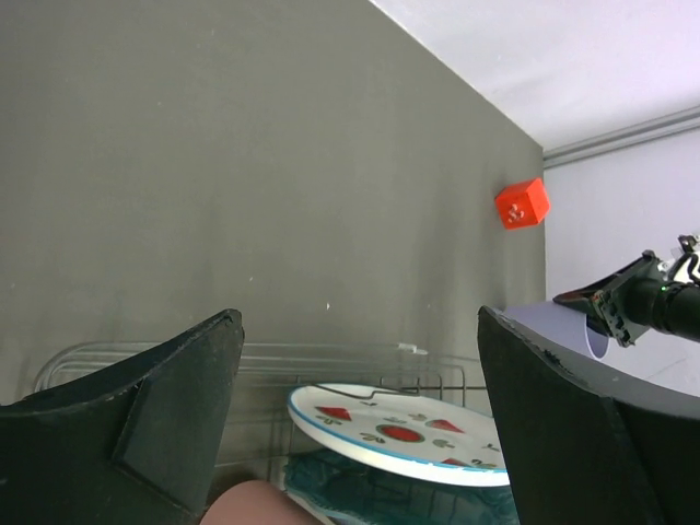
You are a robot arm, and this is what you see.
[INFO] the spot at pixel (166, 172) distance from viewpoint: 35.1 centimeters
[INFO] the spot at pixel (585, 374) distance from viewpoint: 8.7 centimeters
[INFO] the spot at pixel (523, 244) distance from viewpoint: 76.3 centimeters
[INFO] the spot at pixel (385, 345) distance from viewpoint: 50.0 centimeters
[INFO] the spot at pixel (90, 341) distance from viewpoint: 30.1 centimeters
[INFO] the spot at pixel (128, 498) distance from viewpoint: 7.8 centimeters
